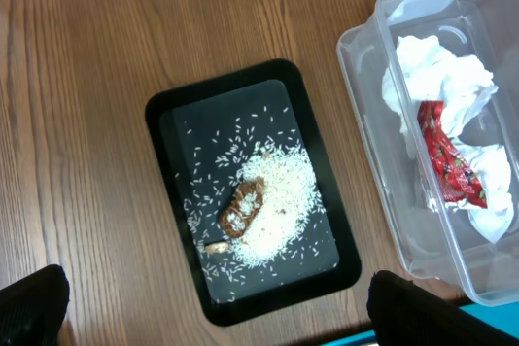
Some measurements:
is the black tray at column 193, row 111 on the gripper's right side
nope

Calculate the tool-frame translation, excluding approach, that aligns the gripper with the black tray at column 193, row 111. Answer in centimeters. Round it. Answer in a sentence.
The in-plane displacement from the gripper axis to the black tray at column 193, row 111 amounts to 3 centimeters to the left and 3 centimeters down.

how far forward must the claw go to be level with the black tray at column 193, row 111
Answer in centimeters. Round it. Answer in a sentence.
In the pointing direction, the distance still to close between the jaws and the black tray at column 193, row 111 is 32 centimeters.

